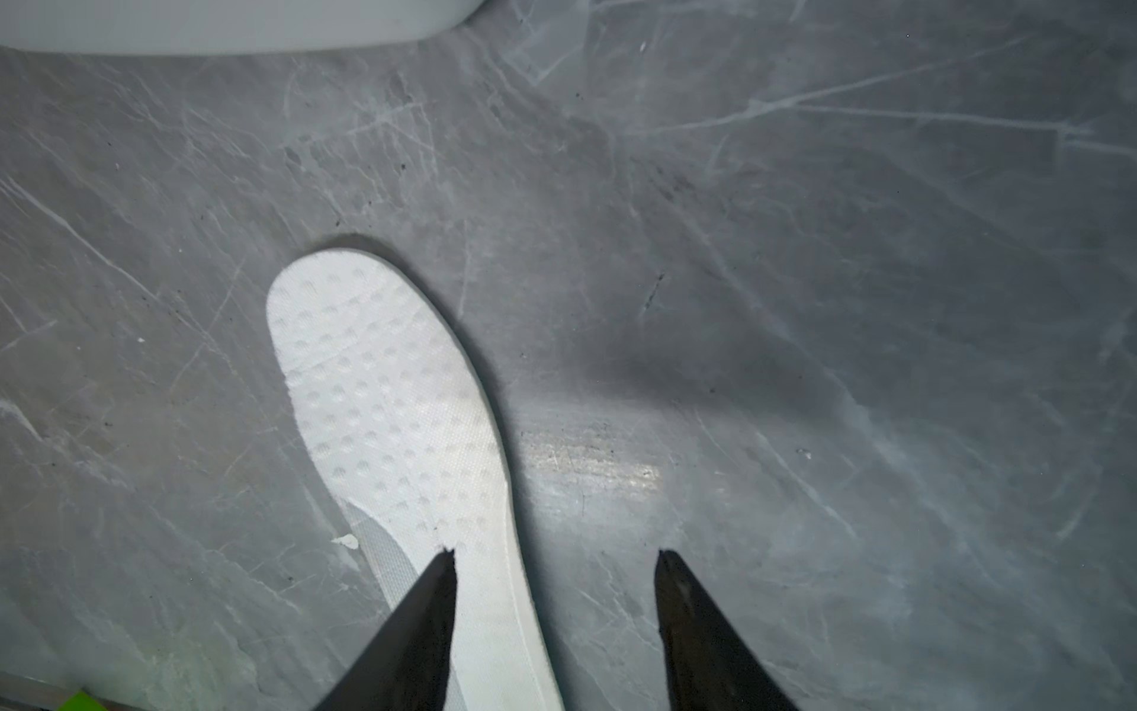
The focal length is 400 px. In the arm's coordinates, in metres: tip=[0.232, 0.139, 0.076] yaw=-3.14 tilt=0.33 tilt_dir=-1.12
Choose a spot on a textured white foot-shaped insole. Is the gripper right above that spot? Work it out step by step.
Textured white foot-shaped insole: at (388, 401)
Spot straight below the gripper: (584, 452)
Gap right in the picture ~ -0.081 m
Gap up in the picture ~ 0.018 m
Picture right, in the arm's axes = (cos(yaw), sin(yaw)) = (cos(-3.14), sin(-3.14)) = (-1.000, -0.002)
Picture up, in the arm's axes = (-sin(yaw), cos(yaw)) = (0.002, -1.000)
Move = gap right * picture right + gap up * picture up = -0.081 * (-1.000, -0.002) + 0.018 * (0.002, -1.000) = (0.081, -0.018) m
Target = tip + move = (0.232, 0.139) + (0.081, -0.018) = (0.313, 0.121) m
Distance to move = sqrt(0.081**2 + (-0.018)**2) = 0.083 m
Lined up (within 0.02 m)? 0.083 >= 0.02, so no
